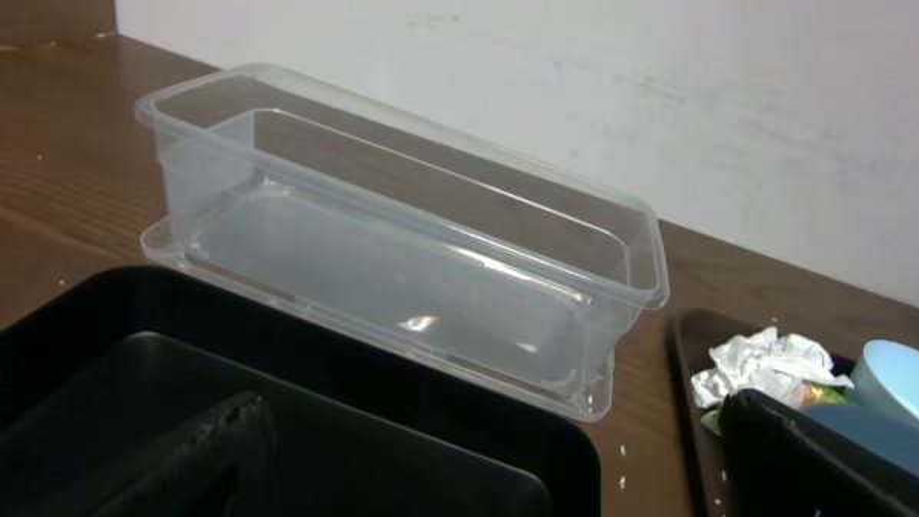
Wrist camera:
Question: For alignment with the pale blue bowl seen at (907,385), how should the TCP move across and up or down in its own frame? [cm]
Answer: 32.4 cm right, then 19.9 cm down

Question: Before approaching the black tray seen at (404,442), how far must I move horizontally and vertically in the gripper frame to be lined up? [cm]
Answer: 4.8 cm left, then 14.4 cm down

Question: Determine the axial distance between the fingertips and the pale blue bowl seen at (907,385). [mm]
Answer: 228 mm

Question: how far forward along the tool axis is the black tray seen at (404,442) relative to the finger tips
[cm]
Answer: 12.3 cm

